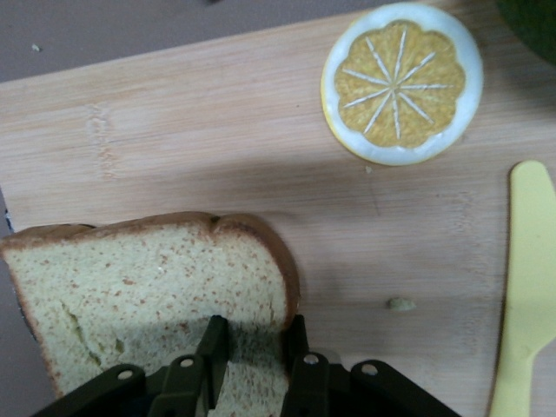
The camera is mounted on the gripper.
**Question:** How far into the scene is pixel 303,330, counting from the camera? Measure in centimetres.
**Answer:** roughly 14.3 cm

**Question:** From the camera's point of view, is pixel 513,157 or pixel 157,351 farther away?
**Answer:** pixel 157,351

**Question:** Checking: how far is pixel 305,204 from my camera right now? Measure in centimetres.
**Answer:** roughly 14.8 cm

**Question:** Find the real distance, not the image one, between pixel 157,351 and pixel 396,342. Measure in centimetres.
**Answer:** roughly 11.3 cm

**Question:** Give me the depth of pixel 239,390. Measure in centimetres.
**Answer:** roughly 15.6 cm

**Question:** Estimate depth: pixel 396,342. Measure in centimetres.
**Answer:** roughly 15.4 cm

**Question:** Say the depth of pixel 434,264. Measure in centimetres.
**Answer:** roughly 14.2 cm

